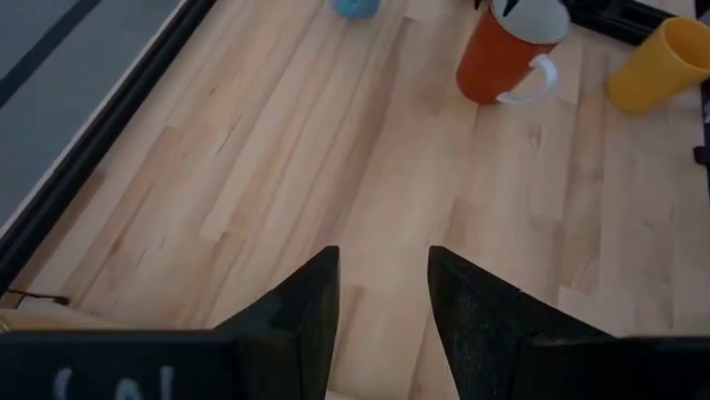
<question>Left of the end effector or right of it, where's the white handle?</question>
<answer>right</answer>
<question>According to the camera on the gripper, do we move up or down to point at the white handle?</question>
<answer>up</answer>
